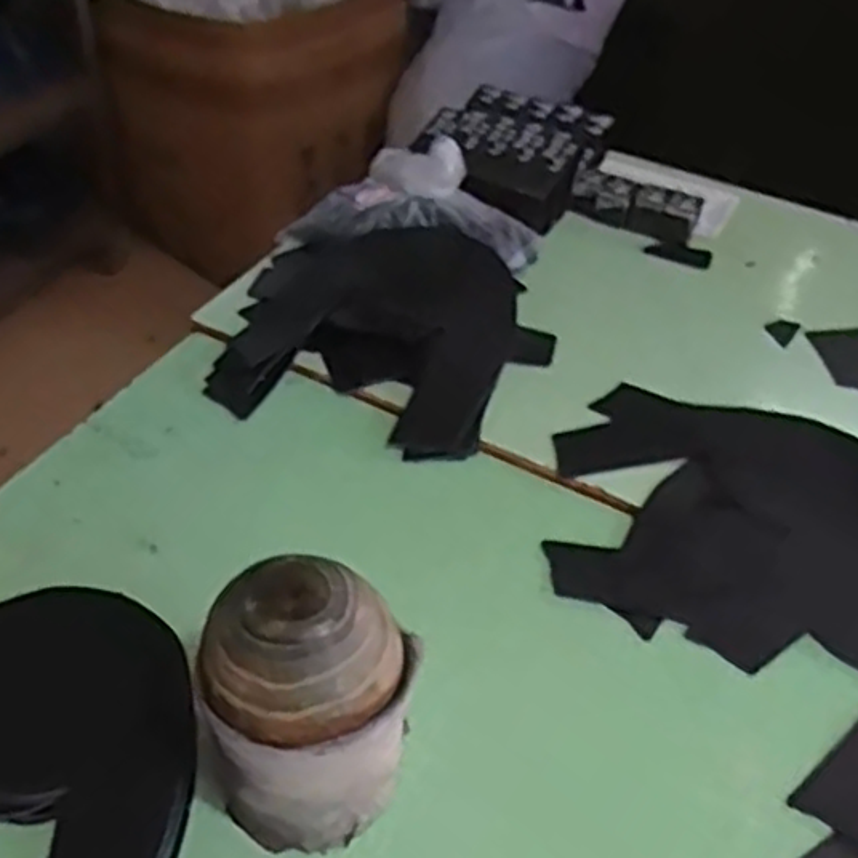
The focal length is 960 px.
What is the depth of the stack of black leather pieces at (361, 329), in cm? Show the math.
Edge pixels: (216, 359), (548, 359)
Real size ≈ 29.0 cm
Apparent size = 548 − 216 = 332 px
Depth = focal length × real size / apparent size = 960 × 29.0 / 332 = 83.9 cm
